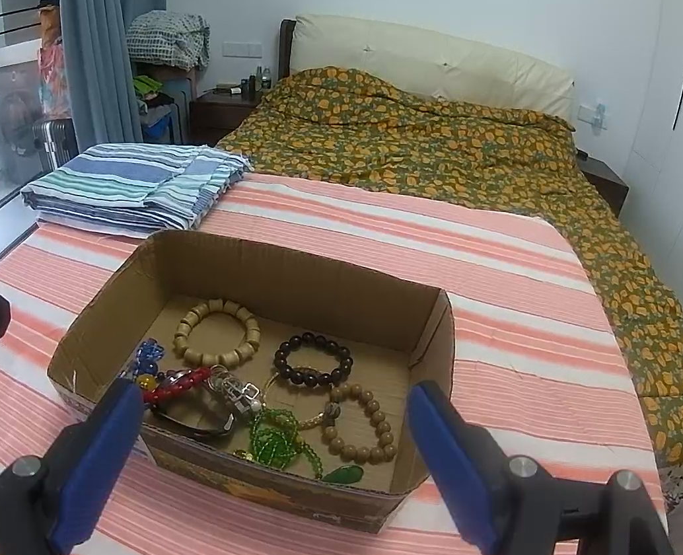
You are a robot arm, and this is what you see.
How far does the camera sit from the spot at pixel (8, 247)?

152.3 cm

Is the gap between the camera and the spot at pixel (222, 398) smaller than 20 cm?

no

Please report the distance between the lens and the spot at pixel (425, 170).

157.4 cm

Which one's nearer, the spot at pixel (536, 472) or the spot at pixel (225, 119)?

the spot at pixel (536, 472)

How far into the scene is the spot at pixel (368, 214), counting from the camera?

63.6 cm

